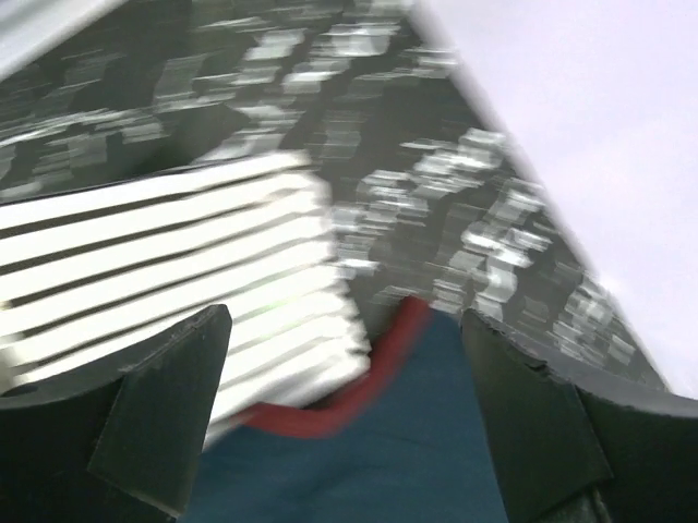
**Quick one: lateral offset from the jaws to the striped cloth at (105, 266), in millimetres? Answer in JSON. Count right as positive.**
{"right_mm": -149}

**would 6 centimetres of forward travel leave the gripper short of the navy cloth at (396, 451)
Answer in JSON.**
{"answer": false}

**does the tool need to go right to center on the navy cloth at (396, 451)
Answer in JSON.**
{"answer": true}

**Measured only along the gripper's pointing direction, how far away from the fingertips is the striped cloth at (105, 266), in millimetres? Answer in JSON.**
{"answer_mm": 84}

